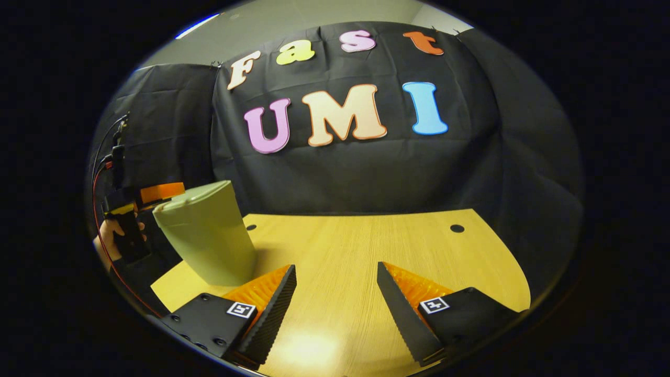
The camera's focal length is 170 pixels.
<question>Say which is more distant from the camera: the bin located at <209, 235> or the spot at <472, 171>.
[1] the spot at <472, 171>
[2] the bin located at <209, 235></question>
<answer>[1]</answer>
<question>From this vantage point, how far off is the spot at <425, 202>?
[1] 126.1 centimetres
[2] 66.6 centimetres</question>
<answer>[2]</answer>
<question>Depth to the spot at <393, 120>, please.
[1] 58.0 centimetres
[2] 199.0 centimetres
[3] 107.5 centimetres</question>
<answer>[1]</answer>
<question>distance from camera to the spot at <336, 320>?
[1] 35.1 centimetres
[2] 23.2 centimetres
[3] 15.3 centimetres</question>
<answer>[2]</answer>
